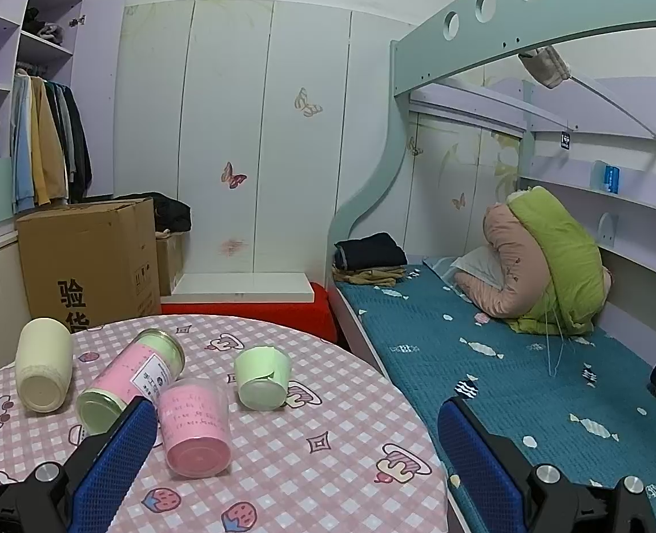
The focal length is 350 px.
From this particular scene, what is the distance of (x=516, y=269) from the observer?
1.277 meters

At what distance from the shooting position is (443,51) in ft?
3.617

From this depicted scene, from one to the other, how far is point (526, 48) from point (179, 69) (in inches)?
58.45

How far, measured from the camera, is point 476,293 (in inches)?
57.98

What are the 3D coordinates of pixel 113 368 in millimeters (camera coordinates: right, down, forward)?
(-202, 93, 279)

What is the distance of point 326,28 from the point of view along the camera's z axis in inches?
59.25

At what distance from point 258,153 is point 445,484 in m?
1.620

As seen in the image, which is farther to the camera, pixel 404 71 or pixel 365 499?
pixel 404 71

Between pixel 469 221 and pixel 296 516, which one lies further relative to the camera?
pixel 469 221

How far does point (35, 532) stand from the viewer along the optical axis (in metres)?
0.033

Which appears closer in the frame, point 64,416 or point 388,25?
point 64,416

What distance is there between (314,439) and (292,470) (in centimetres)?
4.6

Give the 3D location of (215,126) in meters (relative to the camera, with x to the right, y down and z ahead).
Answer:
(-0.523, -0.688, 1.550)

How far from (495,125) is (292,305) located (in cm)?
153.9

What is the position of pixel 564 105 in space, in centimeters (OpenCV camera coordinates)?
(131.0, -91.0, 147.0)

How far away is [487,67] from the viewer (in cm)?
169.1

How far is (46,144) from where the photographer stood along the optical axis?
39.12 inches

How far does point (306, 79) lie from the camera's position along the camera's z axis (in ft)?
5.154

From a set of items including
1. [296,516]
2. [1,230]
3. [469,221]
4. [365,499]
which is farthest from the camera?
[469,221]

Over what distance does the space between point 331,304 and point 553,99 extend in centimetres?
174.5

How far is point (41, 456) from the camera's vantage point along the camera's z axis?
0.216m

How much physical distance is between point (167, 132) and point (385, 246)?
1181 mm

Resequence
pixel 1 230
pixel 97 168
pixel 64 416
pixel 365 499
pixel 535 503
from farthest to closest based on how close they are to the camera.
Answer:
pixel 97 168
pixel 1 230
pixel 64 416
pixel 365 499
pixel 535 503
